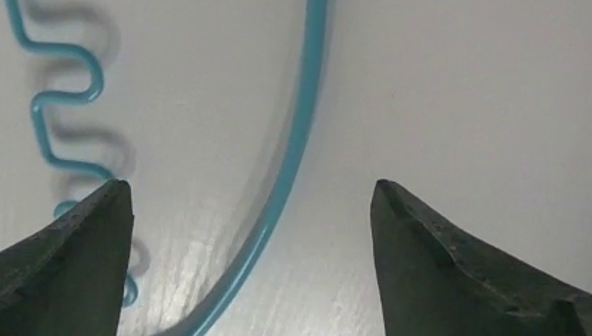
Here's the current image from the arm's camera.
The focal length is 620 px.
- Find the real distance, not the image one, between the spot at pixel (3, 198) and the spot at pixel (54, 170). A rough figure will do.
- 30 mm
- The spot at pixel (431, 274) — depth? A rough figure will do.
- 102 mm
- So which is further, the spot at pixel (520, 284) or the spot at pixel (203, 78)?
- the spot at pixel (203, 78)
